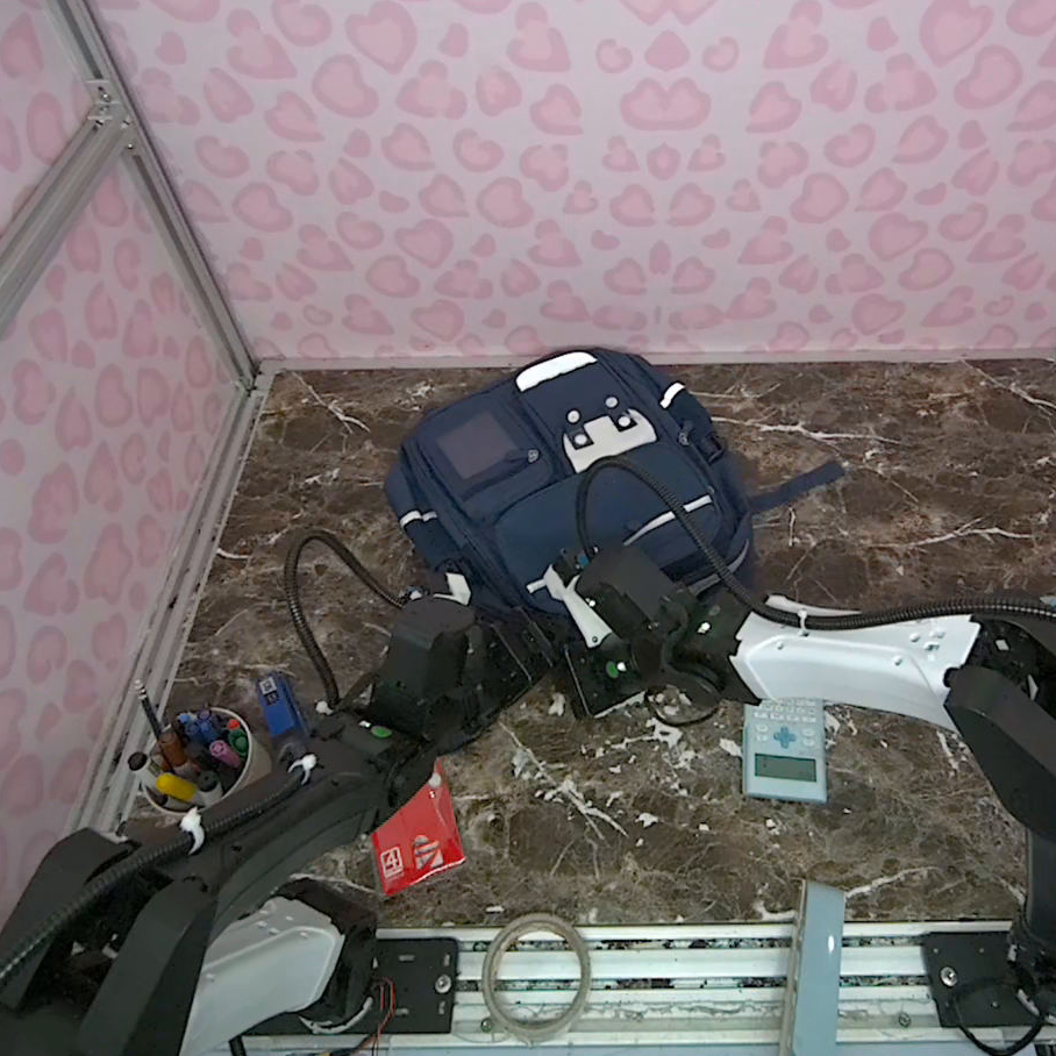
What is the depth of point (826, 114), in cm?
99.4
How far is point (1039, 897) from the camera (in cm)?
60.9
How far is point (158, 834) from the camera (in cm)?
47.7
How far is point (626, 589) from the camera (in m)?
0.699
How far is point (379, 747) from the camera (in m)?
0.635
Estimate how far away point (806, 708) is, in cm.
88.9
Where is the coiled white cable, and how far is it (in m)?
(549, 921), 0.766 m
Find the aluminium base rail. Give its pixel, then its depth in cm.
(648, 982), 76.2 cm
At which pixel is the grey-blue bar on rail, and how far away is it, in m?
(823, 906), 0.756 m
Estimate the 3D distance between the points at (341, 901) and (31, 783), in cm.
38.4
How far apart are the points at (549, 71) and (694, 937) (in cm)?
87.9
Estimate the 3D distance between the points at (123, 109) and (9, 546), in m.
0.472
